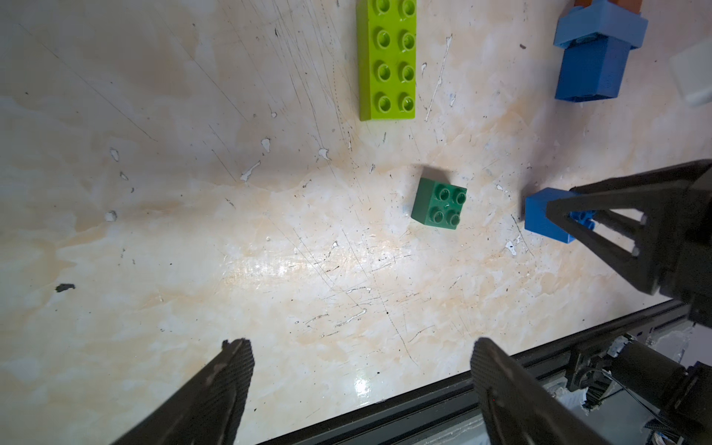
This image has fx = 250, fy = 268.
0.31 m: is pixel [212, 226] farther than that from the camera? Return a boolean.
false
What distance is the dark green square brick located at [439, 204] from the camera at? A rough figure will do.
about 0.19 m
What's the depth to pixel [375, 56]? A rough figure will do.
about 0.14 m
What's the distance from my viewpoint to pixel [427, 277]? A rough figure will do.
about 0.22 m
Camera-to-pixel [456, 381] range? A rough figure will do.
about 0.27 m
